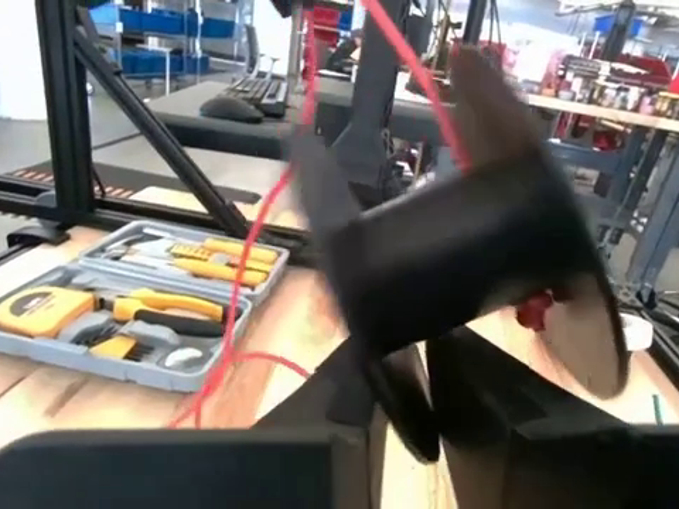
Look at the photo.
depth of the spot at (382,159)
About 0.510 meters
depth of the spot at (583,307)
About 0.075 meters
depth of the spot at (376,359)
About 0.074 meters
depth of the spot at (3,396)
About 0.345 meters
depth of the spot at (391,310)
About 0.071 meters
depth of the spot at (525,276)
About 0.072 meters
